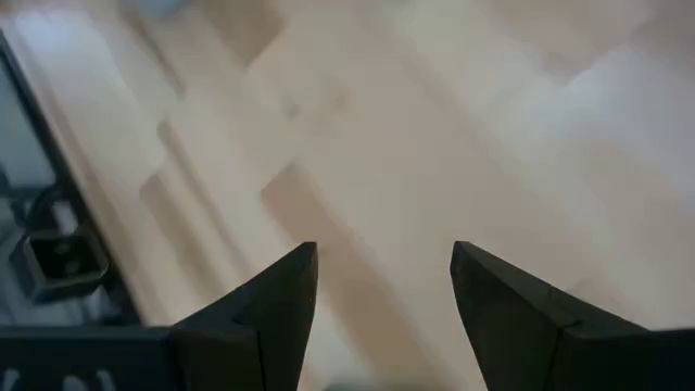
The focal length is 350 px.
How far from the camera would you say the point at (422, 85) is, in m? 0.201 metres
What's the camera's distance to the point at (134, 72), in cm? 30.0 centimetres
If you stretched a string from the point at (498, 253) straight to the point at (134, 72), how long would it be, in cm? 32.1 centimetres
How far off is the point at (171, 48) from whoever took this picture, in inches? 11.1 inches
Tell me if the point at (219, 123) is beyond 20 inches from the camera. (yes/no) No
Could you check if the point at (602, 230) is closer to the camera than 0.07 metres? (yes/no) No
